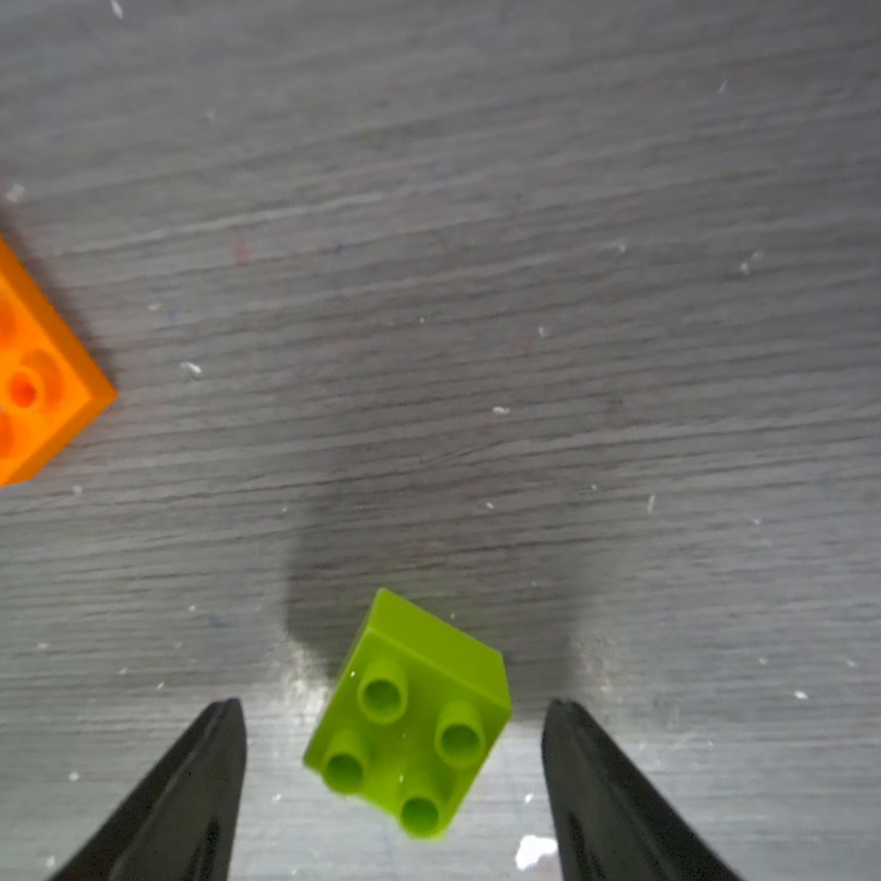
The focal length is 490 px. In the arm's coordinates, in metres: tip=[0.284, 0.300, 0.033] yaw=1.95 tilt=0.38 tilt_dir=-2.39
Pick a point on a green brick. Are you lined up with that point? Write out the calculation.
Green brick: pixel (416, 713)
Spot straight below the gripper: (412, 724)
Gap right in the image ≈ 0.001 m
Gap up in the image ≈ 0.004 m
Image right, in the arm's axes = (cos(yaw), sin(yaw)) = (cos(1.95), sin(1.95)) = (-0.370, 0.929)
Image up, in the arm's axes = (-sin(yaw), cos(yaw)) = (-0.929, -0.370)
Move = gap right × image right + gap up × image up = 0.001 × (-0.370, 0.929) + 0.004 × (-0.929, -0.370) = (-0.004, -0.001) m
New position = tip + move = (0.284, 0.300) + (-0.004, -0.001) = (0.280, 0.299) m
Distance to move = √((-0.004)² + (-0.001)²) = 0.004 m
Lined up (within 0.02 m)? 0.004 < 0.02, so yes
